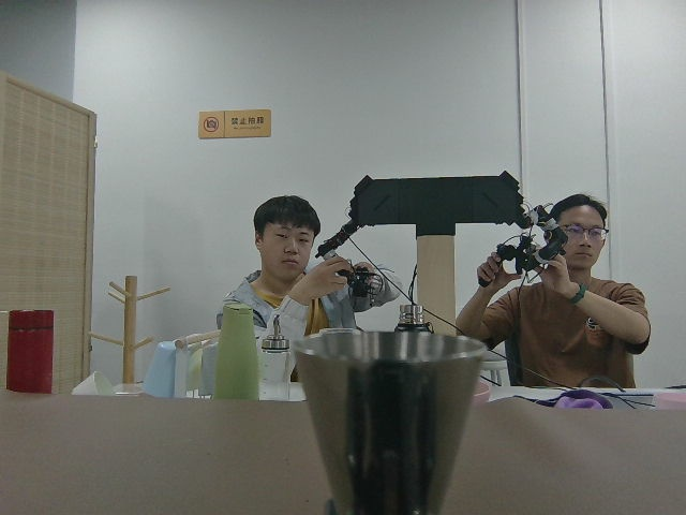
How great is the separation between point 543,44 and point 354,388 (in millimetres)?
2843

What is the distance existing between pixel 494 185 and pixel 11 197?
4.860ft

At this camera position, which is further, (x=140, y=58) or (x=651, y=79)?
(x=140, y=58)

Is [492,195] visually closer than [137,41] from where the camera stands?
Yes

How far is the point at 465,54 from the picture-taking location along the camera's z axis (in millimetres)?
2629

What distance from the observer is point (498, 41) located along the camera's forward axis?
2.615 meters

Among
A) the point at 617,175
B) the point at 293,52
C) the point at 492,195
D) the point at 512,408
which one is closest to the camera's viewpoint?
the point at 512,408

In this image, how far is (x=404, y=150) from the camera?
103.38 inches

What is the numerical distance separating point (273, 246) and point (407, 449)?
1415 millimetres

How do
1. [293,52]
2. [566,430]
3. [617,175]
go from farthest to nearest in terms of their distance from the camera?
[293,52], [617,175], [566,430]

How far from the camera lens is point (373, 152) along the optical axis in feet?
8.660

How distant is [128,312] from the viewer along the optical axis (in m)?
1.125

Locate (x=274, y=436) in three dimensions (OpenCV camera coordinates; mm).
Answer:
(-73, 188, 533)

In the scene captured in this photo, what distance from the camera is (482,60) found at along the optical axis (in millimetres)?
2617

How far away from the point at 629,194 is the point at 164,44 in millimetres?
2605

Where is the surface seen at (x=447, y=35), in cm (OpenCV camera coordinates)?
(55.1, -119.1, 264.6)

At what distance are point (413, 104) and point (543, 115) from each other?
67.1 centimetres

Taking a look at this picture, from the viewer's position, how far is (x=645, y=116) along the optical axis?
250.7 centimetres

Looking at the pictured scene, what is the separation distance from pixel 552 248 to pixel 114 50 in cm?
264.5

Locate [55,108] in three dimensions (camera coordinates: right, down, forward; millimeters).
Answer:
(-1017, -534, 1752)

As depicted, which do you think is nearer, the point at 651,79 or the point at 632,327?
the point at 632,327

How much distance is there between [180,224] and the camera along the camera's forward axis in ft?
8.861

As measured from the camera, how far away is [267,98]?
2708 millimetres
